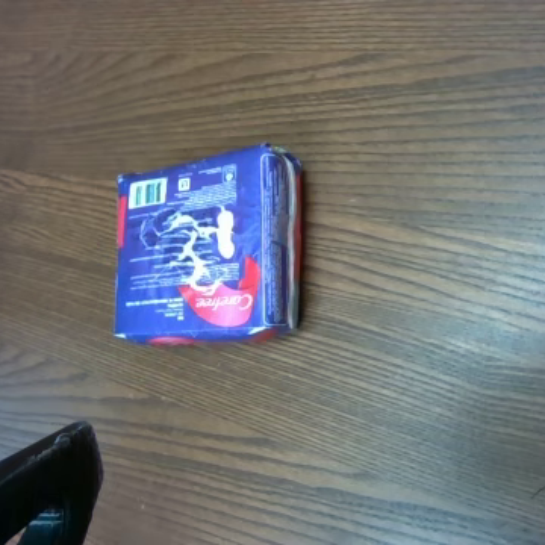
[INFO] the box at pixel column 209, row 229 distance from fingertips: 238 mm
[INFO] L/R offset to the small barcode at pixel column 149, row 189: left 129 mm
[INFO] end effector to the small barcode at pixel column 149, row 189 axial: 255 mm
